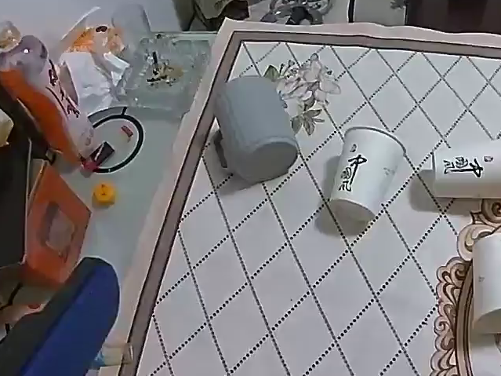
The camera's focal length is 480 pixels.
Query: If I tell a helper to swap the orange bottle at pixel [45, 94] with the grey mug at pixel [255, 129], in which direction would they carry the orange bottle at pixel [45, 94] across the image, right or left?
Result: Right
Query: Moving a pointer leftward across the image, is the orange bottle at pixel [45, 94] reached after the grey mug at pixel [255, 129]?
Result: Yes
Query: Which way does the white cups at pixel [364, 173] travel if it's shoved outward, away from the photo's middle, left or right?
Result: Right
